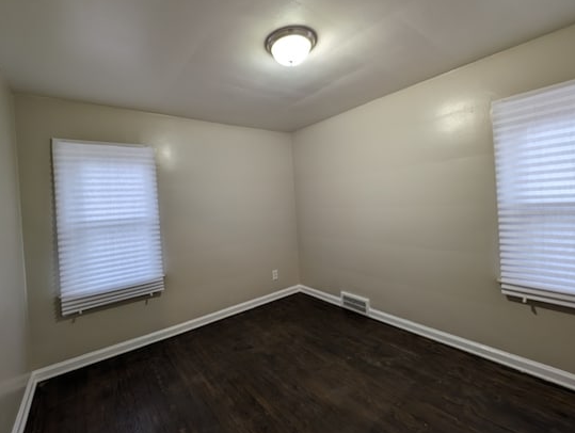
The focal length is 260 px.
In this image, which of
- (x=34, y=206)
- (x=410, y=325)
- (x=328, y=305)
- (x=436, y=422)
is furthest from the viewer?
(x=328, y=305)

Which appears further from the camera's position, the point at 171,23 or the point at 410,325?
the point at 410,325

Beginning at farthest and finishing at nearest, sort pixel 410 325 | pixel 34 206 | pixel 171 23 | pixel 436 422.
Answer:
1. pixel 410 325
2. pixel 34 206
3. pixel 436 422
4. pixel 171 23

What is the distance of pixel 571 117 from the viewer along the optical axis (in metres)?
1.81

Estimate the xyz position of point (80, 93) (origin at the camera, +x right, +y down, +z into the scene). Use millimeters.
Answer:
(-1823, -1086, 2107)

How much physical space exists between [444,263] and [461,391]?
98 centimetres

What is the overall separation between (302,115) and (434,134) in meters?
1.48

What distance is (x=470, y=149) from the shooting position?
2272 millimetres

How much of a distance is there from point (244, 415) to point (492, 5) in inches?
117

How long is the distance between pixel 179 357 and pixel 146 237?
120 centimetres

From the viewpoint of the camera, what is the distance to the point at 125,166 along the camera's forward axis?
2.45 meters

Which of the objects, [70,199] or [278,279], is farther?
[278,279]

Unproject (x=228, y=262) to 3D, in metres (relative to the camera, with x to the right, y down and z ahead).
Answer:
(-0.76, 0.58, 3.32)

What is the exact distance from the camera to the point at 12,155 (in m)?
1.88

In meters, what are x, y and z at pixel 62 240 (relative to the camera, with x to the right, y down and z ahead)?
(-1.97, 0.20, 2.16)

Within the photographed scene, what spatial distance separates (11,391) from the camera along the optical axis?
5.16ft

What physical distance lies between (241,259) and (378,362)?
6.15 feet

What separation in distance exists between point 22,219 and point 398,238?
3.44 meters

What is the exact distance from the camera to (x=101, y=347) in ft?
7.98

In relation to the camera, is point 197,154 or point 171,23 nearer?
point 171,23

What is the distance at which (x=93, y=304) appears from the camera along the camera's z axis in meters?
2.33

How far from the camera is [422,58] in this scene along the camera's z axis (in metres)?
2.04

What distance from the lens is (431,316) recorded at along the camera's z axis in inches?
105
